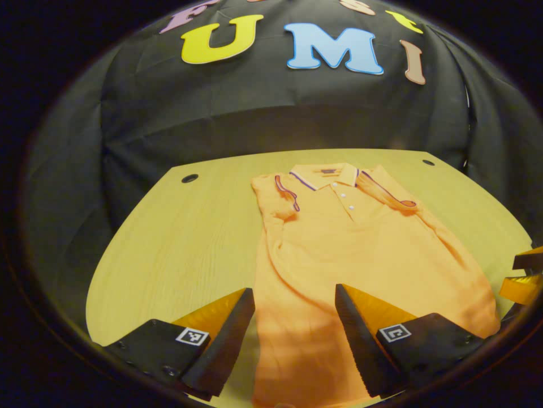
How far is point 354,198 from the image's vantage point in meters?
0.35

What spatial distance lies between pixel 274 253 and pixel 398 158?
0.61 metres

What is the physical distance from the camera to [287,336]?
151mm

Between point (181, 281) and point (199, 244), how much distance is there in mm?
86

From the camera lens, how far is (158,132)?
620mm

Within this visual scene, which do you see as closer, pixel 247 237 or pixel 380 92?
pixel 247 237

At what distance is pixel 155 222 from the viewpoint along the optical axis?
366mm

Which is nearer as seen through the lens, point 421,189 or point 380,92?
point 421,189

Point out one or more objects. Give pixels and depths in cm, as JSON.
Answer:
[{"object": "orange polo shirt", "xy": [361, 255], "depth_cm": 23.3}, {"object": "wooden table", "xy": [185, 255], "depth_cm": 27.6}]

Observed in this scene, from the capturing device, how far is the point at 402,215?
0.28 metres

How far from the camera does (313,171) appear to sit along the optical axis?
45.9 cm

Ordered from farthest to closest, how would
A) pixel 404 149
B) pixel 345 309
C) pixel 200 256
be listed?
pixel 404 149 → pixel 200 256 → pixel 345 309

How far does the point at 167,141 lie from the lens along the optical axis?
649 mm

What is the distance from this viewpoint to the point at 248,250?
0.904ft

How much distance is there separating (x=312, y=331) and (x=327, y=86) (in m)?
0.74

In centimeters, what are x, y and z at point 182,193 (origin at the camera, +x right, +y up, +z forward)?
(-25.1, 3.4, 46.5)

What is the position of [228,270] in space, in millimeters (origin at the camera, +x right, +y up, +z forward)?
(-66, -109, 247)

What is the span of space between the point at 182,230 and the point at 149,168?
622mm
